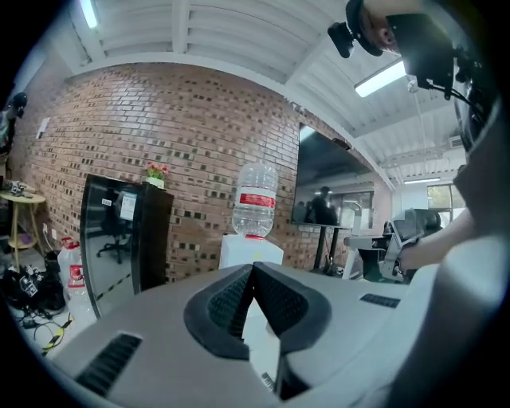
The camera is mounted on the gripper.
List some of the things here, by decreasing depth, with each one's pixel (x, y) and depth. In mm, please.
large black tv screen: [333, 187], 885 mm
potted flower plant: [156, 173], 669 mm
clear plastic water jug: [255, 198], 661 mm

